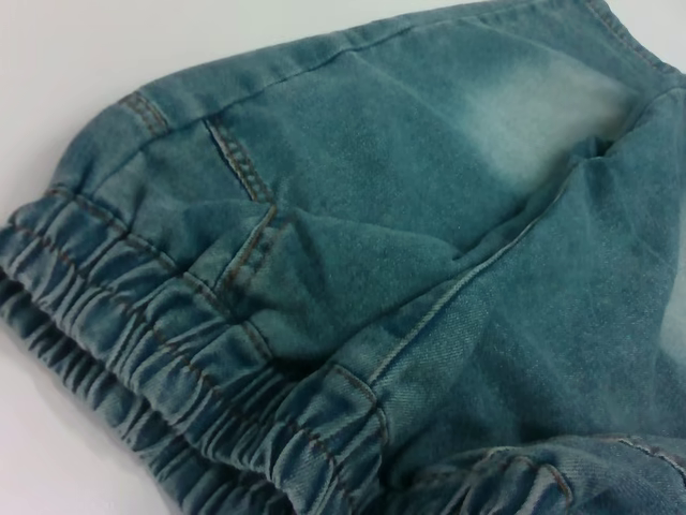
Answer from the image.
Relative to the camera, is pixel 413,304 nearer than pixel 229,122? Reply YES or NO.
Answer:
YES.
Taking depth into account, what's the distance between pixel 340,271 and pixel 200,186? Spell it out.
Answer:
Eight centimetres.
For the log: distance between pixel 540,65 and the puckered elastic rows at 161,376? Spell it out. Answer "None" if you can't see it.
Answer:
Thirty-four centimetres.
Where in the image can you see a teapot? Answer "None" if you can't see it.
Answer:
None
